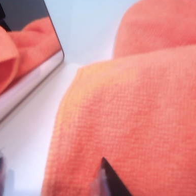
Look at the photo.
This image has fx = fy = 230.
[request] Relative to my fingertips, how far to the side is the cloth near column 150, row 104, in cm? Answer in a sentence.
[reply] Seen from the wrist camera, the cloth near column 150, row 104 is offset from the fingertips by 4.6 centimetres to the right.
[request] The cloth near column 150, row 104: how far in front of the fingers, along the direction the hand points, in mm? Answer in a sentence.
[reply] The forward distance from the fingertips along the gripper's axis to the cloth near column 150, row 104 is 26 millimetres.
